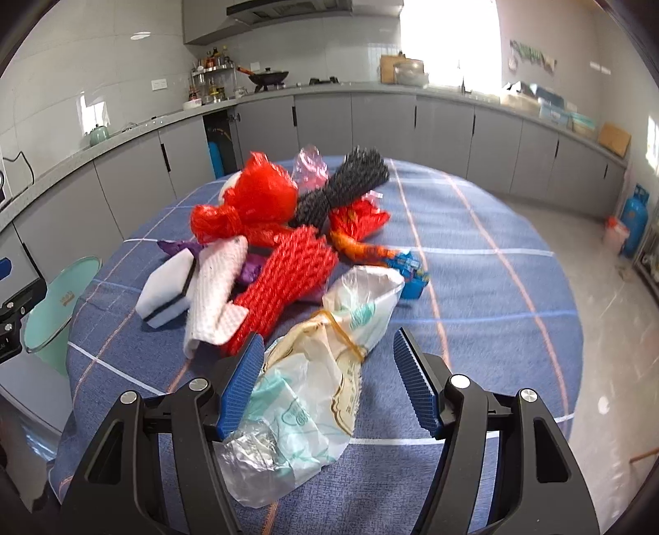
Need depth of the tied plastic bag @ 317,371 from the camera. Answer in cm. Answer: about 11.3 cm
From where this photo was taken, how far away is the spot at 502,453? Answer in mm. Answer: about 51 mm
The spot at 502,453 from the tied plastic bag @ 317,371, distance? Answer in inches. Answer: about 3.5 in
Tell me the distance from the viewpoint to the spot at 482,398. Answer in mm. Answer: about 62 mm
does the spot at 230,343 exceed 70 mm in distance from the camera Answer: yep
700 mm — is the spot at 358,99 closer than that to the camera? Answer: nope
